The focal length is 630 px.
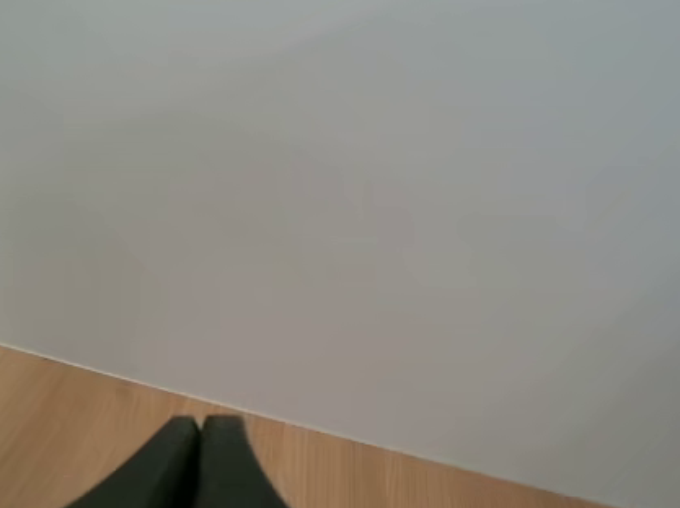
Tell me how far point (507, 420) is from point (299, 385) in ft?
0.54

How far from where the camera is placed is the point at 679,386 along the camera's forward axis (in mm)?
489

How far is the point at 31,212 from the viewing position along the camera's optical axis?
0.43 metres

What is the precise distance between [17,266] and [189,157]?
0.17 m

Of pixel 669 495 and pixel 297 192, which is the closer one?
pixel 297 192

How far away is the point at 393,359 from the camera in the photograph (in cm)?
48.1

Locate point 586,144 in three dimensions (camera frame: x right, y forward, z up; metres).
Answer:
(0.151, 0.409, 0.068)

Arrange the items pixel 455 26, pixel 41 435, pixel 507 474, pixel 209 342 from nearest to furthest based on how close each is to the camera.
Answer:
pixel 455 26 < pixel 41 435 < pixel 209 342 < pixel 507 474

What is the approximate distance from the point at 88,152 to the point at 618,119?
0.34 m

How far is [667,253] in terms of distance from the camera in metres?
0.44

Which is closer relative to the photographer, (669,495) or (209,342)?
(209,342)

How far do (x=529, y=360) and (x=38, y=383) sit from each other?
1.219 ft

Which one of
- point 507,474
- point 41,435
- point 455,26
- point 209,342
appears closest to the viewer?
point 455,26

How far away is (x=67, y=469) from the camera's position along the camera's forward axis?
1.318ft

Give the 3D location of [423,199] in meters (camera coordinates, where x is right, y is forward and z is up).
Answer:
(0.054, 0.425, 0.036)

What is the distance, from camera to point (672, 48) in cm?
38.5

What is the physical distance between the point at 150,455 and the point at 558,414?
46.4cm

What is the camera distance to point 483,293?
1.496ft

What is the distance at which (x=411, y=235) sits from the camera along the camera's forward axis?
0.44 m

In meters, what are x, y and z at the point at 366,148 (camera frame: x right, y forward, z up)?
(0.016, 0.410, 0.067)

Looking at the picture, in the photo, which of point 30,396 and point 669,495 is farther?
point 669,495

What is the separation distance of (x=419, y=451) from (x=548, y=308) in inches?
6.29

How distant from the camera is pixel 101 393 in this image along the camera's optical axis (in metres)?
0.48
